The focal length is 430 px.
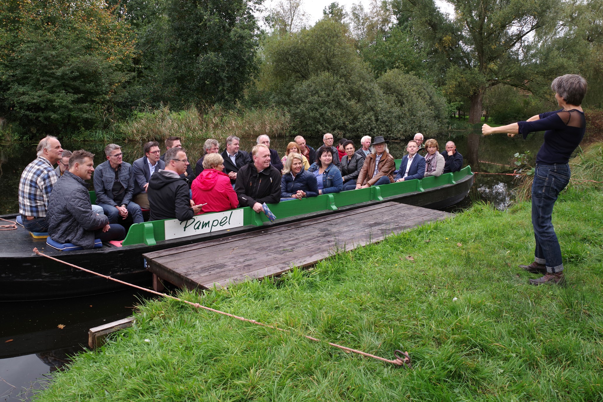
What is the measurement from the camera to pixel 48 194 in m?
5.08

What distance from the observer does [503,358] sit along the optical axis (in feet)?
8.48

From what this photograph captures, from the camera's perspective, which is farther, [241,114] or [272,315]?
[241,114]

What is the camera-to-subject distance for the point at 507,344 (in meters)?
2.69

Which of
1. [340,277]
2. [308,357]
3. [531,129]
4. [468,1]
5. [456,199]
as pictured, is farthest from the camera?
[468,1]

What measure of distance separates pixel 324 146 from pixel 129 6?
2868cm

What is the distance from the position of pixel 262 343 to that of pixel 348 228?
3507 millimetres

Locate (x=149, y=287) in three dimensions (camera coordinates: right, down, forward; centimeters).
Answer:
(-196, 111, 555)

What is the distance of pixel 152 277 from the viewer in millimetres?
5352

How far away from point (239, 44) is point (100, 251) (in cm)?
2298

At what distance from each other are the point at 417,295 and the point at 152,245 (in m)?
3.27

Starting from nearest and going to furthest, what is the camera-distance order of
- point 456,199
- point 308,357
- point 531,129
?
1. point 308,357
2. point 531,129
3. point 456,199

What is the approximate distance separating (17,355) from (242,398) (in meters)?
2.90

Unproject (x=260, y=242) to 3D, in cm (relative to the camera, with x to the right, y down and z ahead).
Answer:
(-52, 53, 549)

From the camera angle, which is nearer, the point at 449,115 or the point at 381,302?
the point at 381,302

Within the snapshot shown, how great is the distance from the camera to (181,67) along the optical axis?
2675 cm

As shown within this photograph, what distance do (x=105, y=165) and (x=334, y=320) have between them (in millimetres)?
4317

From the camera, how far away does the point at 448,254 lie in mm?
4582

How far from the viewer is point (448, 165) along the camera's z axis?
996cm

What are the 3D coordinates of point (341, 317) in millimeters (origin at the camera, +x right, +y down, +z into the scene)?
(293, 848, 3141)

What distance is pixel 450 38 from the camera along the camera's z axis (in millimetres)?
30078

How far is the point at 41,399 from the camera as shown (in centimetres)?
288
